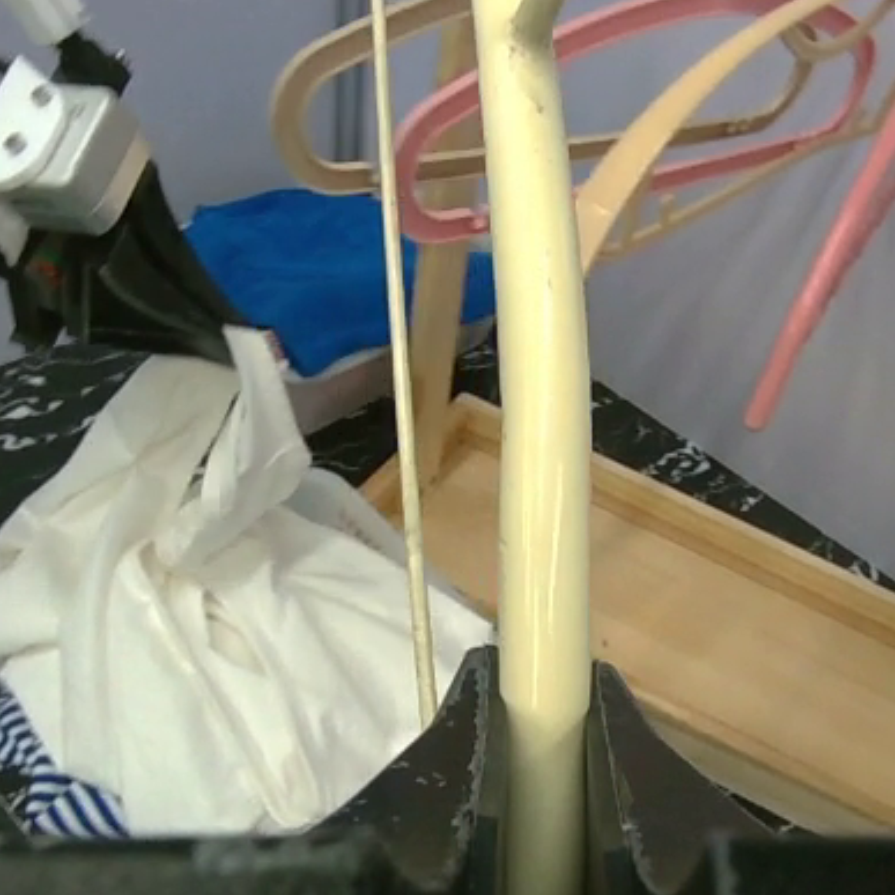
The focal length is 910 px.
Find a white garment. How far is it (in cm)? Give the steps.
Location: (200, 646)
Opposite edges: (51, 755), (314, 521)
Size in pixels = sqrt((314 - 51)**2 + (755 - 521)**2) = 352 px
Actual size ~ 18.9 cm
Depth = focal length * actual size / size in pixels = 910 * 18.9 / 352 = 48.9 cm
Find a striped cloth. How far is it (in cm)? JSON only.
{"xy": [61, 808], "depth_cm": 43.8}
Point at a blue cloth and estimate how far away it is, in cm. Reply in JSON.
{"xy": [292, 257], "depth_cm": 87.5}
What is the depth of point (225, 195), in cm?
101.1
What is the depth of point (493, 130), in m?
0.13
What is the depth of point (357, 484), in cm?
84.0
